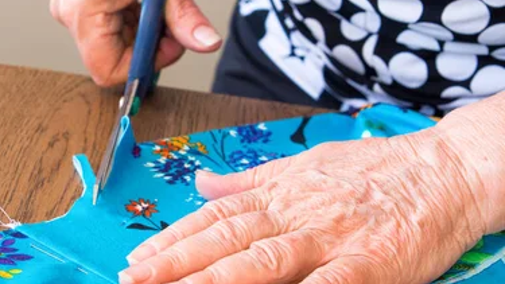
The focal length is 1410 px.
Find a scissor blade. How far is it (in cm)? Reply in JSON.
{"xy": [113, 140], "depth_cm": 80.2}
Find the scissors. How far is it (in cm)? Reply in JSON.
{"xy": [144, 45], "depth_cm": 86.3}
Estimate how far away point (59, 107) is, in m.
0.880
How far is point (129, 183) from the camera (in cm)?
79.2
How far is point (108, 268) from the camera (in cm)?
72.3
